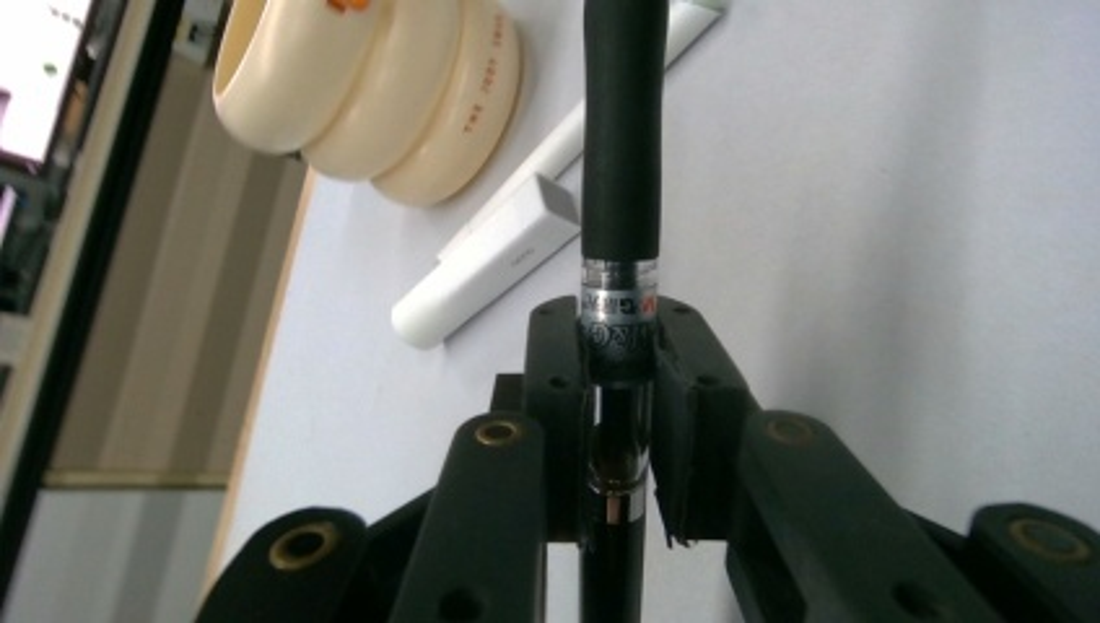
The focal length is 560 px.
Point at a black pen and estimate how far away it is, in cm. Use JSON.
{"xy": [613, 76], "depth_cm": 7.6}
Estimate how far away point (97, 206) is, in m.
0.986
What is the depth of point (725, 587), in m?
0.132
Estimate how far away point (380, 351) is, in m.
0.290
